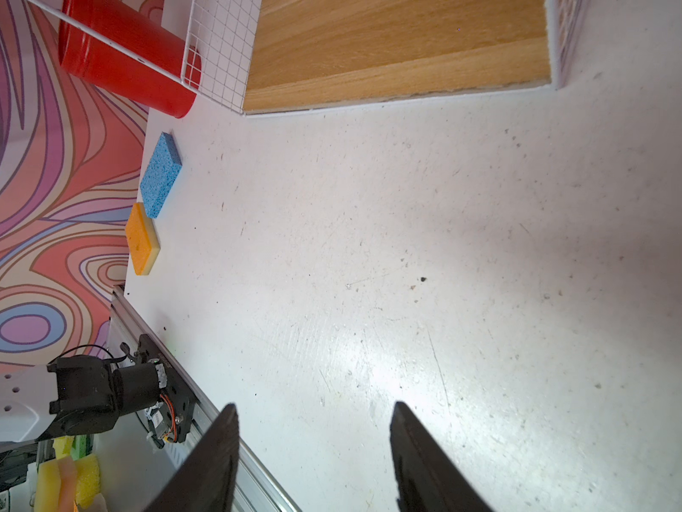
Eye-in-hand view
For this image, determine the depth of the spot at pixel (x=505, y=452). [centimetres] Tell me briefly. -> Its depth is about 18.0 cm.
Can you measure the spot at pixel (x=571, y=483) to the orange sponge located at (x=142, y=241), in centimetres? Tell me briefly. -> Approximately 58.0 cm.
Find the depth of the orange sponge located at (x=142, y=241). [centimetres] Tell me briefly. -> About 47.2 cm from the camera.
